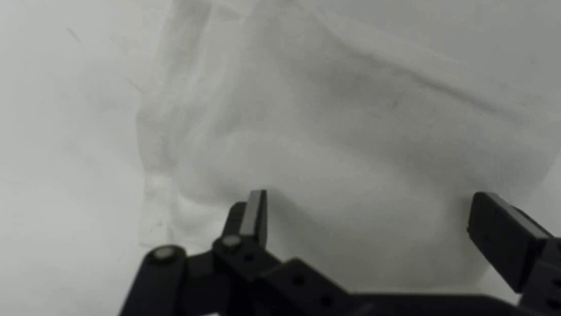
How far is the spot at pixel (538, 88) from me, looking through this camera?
16.6 cm
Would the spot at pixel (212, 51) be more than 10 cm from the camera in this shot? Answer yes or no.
yes
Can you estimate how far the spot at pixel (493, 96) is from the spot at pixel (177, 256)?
14.9 cm
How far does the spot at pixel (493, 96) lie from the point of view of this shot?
16.5 cm
